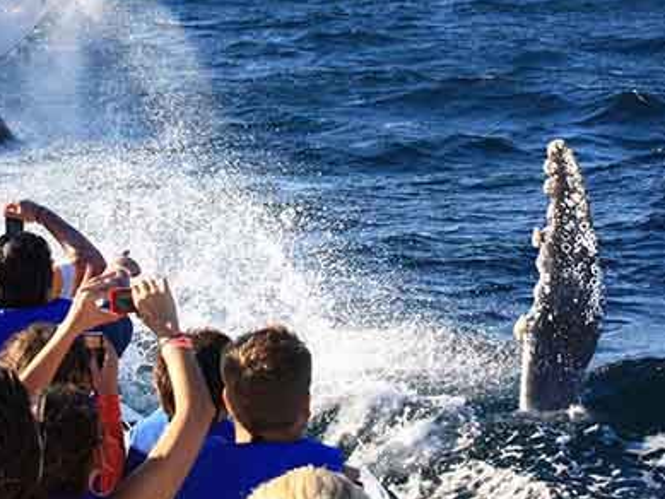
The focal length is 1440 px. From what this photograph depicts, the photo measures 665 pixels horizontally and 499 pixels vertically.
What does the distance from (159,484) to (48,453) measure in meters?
0.31

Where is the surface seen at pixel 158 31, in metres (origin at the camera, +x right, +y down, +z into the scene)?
(-3.80, -4.75, 31.23)

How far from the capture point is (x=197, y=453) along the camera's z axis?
348 cm

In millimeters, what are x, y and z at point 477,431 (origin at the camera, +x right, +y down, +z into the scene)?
(785, 983, 7862)

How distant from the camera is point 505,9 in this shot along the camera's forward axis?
40642mm

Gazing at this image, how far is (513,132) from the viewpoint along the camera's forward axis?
64.3 feet

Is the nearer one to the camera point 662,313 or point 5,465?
point 5,465

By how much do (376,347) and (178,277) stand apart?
8.46 feet

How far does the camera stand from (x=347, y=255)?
40.8 feet

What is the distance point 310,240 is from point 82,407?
9838mm

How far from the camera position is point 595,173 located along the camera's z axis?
16.4m

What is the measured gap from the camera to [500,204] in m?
14.8

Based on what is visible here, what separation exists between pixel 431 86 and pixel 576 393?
16.0 meters

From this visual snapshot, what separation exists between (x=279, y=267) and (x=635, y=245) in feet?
10.8

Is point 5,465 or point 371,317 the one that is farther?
point 371,317

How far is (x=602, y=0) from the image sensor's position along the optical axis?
42.1 m

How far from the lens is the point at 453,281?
38.5 ft

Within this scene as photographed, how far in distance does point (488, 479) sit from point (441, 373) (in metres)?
1.76

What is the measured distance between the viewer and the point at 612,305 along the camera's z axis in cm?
1121

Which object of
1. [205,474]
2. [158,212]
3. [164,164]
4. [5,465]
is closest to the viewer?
[5,465]

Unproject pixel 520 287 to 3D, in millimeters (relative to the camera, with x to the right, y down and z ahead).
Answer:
(1501, 306, 11590)

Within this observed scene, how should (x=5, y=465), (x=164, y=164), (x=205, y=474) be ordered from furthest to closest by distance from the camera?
(x=164, y=164), (x=205, y=474), (x=5, y=465)

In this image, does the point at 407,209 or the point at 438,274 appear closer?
the point at 438,274
